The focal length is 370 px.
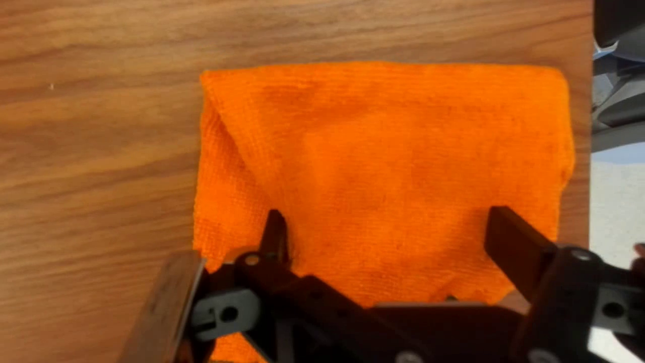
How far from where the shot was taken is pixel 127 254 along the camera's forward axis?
181 millimetres

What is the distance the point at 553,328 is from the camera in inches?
3.05

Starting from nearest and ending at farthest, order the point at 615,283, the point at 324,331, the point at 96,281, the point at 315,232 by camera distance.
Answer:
the point at 324,331
the point at 615,283
the point at 315,232
the point at 96,281

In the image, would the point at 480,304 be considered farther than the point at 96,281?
No

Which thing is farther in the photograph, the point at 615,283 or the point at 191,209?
the point at 191,209

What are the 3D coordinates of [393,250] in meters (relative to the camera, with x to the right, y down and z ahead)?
(0.031, 0.030, 0.164)

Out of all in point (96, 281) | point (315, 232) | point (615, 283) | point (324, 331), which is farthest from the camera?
point (96, 281)

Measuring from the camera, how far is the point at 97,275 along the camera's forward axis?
18.3 centimetres

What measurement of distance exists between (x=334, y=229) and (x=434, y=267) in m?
0.049

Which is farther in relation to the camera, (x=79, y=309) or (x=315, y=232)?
(x=79, y=309)

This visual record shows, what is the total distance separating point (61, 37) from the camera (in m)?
0.158

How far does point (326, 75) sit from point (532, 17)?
0.098 meters

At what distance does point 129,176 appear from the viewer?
0.567 ft

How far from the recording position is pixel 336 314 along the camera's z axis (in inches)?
3.33

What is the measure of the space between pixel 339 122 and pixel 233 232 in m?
0.069

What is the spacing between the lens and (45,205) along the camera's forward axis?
0.173 m

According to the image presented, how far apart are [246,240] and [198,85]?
7.3 cm

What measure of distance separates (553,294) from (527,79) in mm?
107

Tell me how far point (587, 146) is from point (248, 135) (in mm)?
160

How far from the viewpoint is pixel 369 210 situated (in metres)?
0.162

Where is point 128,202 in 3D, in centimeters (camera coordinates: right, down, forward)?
(-9.3, 0.9, 17.5)

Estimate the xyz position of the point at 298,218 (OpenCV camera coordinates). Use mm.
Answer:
(-11, 15, 157)

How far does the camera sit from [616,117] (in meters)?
0.423
